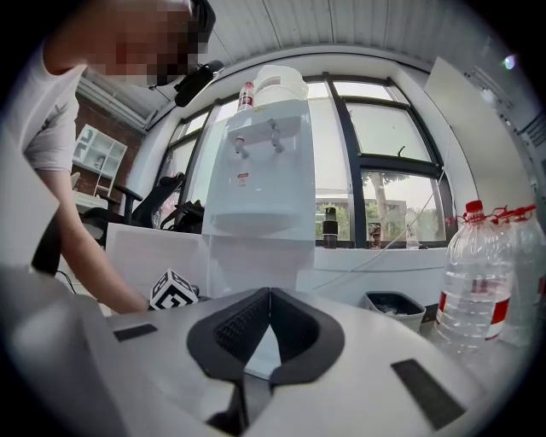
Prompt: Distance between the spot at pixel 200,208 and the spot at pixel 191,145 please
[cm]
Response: The distance is about 132.2 cm.

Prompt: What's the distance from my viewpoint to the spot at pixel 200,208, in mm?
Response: The spot at pixel 200,208 sits about 1025 mm away.

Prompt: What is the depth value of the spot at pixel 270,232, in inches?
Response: The depth is 10.2 in.

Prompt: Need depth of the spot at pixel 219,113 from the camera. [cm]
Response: 152.0 cm from the camera.

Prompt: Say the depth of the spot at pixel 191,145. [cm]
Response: The camera is 158.3 cm from the spot at pixel 191,145.

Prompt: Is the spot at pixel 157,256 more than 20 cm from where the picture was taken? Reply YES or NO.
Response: YES.

